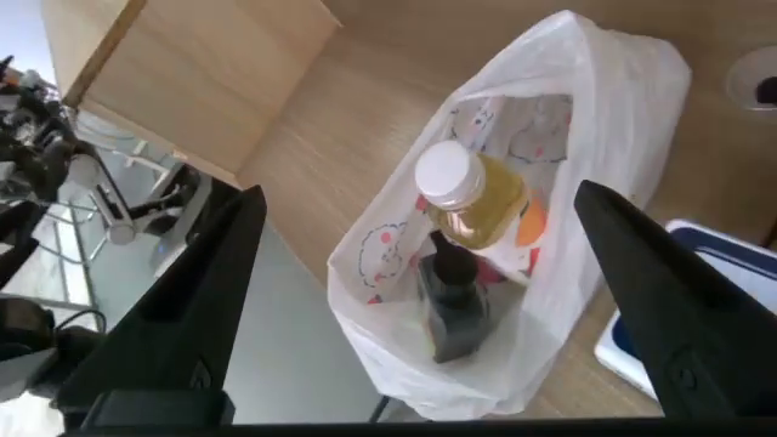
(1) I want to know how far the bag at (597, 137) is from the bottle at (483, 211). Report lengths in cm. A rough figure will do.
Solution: 11 centimeters
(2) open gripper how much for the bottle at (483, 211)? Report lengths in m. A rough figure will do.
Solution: 0.06 meters
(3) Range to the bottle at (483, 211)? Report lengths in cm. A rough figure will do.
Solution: 26 centimeters
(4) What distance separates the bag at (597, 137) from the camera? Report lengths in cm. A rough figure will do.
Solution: 29 centimeters
